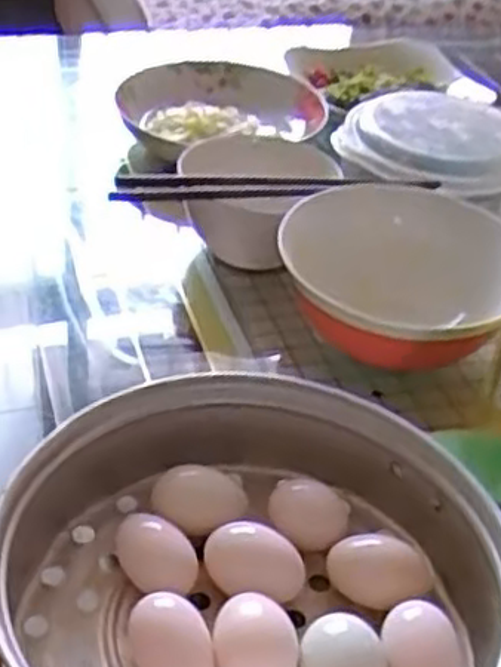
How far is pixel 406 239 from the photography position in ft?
2.359

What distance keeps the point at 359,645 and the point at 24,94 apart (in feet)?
2.921

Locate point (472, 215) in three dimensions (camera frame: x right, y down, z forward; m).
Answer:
(0.164, -0.086, 0.721)

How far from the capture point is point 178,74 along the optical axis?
0.955m

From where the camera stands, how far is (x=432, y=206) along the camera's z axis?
71.5 cm

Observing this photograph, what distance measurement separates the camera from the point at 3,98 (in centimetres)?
115.2

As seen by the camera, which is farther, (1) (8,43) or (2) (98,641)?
(1) (8,43)

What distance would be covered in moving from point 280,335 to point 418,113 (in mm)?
224

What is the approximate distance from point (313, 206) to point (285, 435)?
20.3 centimetres

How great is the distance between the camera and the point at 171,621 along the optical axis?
1.455 ft

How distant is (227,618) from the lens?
442 millimetres

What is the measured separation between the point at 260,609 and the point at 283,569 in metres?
0.039

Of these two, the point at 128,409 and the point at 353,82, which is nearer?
the point at 128,409

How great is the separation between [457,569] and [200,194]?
1.074 feet

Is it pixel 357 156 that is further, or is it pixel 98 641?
pixel 357 156

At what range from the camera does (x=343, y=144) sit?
776 millimetres

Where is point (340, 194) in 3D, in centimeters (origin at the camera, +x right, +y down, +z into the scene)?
(6.3, -9.7, 68.4)

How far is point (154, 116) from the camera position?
0.889m

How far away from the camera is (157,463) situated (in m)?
0.533

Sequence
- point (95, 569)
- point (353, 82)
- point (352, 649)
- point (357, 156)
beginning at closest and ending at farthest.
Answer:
point (352, 649), point (95, 569), point (357, 156), point (353, 82)

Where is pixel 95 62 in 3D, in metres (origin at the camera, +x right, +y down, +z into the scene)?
(-0.185, -0.319, 1.135)

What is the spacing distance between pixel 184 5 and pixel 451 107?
756 millimetres

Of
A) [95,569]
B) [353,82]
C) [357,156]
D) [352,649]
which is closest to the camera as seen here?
[352,649]
